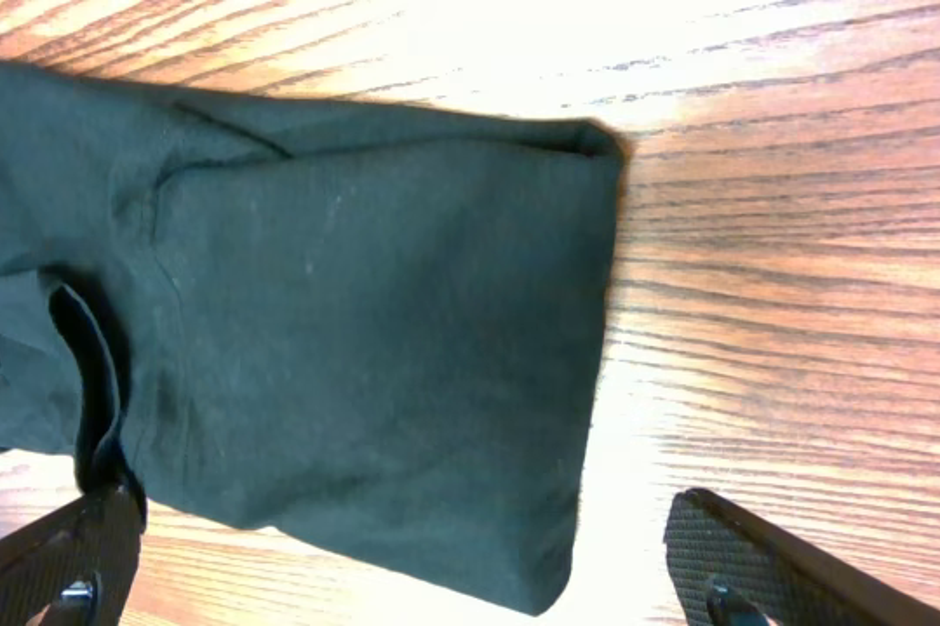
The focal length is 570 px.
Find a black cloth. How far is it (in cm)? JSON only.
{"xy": [255, 294], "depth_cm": 22.1}
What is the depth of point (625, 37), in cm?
16.6
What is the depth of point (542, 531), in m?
0.23
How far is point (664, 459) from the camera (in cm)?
21.4
